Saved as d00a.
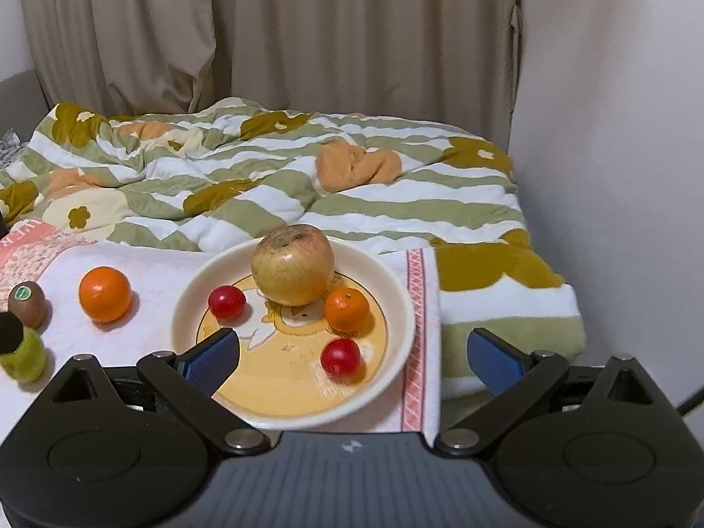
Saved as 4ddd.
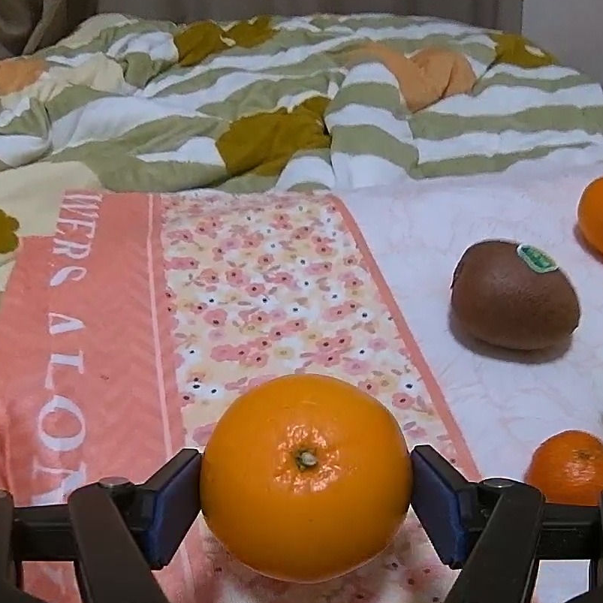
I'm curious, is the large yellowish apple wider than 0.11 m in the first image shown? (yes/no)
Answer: no
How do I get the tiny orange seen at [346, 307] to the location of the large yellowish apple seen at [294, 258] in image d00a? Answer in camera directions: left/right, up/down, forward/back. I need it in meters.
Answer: left: 0.041 m, up: 0.038 m, back: 0.000 m
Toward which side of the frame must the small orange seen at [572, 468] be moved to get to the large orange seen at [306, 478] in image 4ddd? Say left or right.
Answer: left
